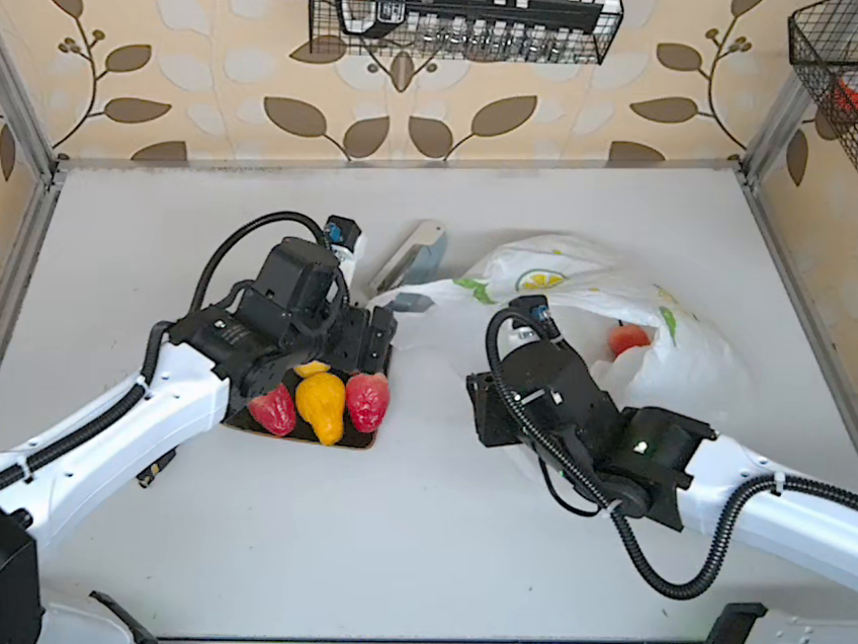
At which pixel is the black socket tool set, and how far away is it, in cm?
(500, 9), 84.1 cm
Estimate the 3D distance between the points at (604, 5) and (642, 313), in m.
0.350
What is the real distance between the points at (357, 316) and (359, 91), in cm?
52.1
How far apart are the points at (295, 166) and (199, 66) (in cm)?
23.0
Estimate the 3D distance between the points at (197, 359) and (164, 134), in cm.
73.1
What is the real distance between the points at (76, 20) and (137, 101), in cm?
15.6
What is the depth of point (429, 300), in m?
0.864
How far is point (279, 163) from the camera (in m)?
1.250
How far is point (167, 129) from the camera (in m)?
1.202
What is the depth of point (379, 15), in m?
0.887
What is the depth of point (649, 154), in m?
1.248
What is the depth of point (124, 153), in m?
1.266
